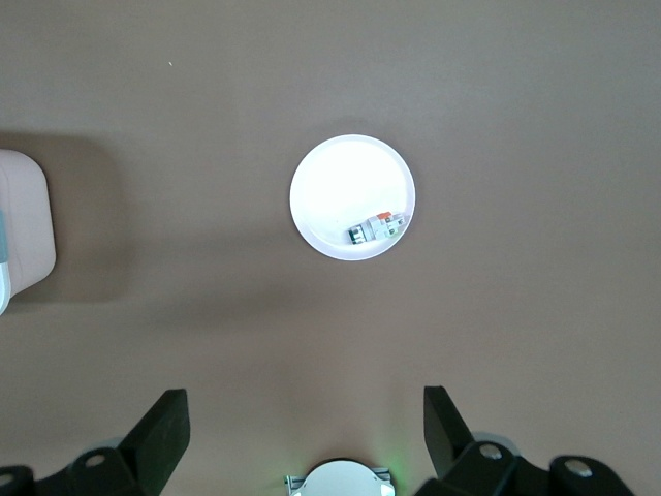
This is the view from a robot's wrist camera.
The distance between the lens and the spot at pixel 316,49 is 558mm.
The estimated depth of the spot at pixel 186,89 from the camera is 567mm.
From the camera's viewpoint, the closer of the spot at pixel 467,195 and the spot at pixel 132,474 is the spot at pixel 132,474.
